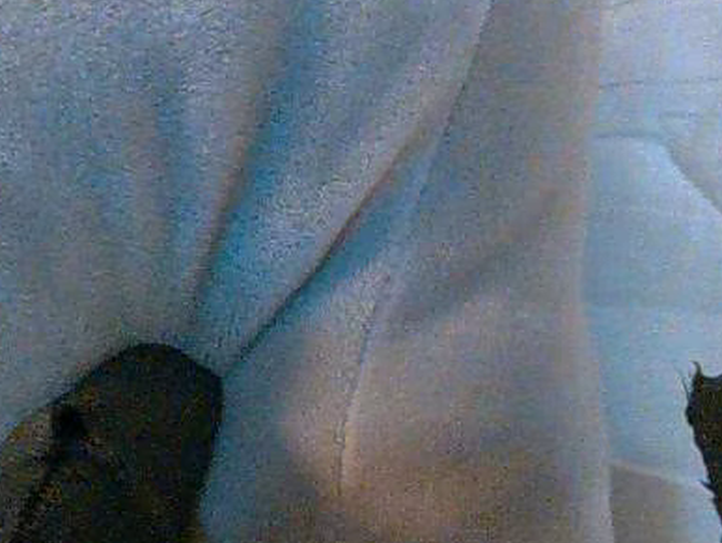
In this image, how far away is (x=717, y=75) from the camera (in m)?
0.194

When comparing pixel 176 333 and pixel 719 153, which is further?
pixel 719 153

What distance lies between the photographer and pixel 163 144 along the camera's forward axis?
0.086m

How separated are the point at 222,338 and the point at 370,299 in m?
0.020

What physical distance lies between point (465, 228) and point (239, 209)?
3.2 cm

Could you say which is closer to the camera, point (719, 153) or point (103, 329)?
point (103, 329)

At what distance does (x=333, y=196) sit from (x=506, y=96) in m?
0.031

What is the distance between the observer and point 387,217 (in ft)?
0.344

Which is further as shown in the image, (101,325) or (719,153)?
(719,153)

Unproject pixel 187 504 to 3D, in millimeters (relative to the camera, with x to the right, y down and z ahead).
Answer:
(-20, 27, 88)

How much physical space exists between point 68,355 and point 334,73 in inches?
1.77

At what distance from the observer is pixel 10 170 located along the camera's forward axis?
78 mm

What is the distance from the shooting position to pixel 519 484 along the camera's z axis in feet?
0.327

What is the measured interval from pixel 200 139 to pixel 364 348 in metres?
0.035

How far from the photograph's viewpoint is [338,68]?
0.092 m

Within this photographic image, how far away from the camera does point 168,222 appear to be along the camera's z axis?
0.092m

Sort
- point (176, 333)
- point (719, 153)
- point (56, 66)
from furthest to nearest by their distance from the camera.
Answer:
1. point (719, 153)
2. point (176, 333)
3. point (56, 66)

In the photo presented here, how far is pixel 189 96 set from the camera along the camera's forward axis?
0.277 ft

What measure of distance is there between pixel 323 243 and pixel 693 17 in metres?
0.155

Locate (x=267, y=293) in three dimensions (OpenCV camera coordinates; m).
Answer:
(-0.012, 0.003, 0.100)

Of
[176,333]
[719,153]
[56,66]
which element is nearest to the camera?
[56,66]

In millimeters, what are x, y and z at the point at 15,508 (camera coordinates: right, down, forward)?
(-29, 20, 64)

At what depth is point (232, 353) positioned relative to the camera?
0.332 feet
